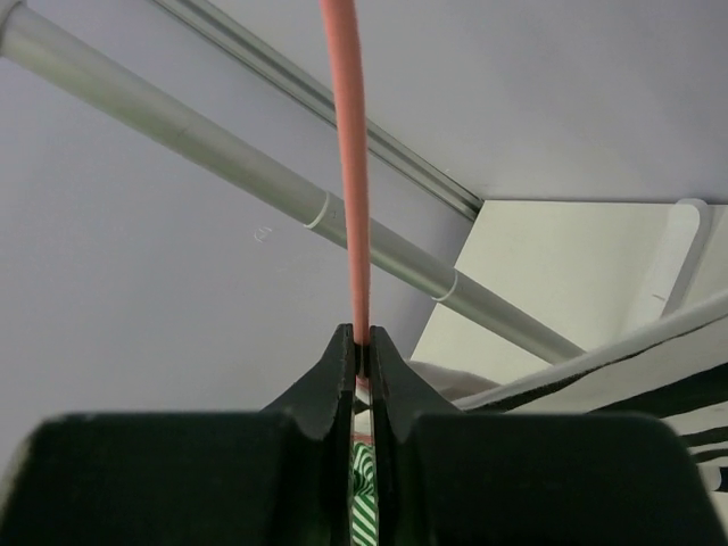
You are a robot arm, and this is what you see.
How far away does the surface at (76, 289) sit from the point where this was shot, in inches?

Around 19.7 inches

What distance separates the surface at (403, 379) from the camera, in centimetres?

Around 9.7 centimetres

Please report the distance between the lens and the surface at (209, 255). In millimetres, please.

Around 560 millimetres

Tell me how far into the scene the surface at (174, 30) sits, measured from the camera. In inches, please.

Around 19.7 inches

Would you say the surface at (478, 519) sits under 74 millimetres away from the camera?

Yes

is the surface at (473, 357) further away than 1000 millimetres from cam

No

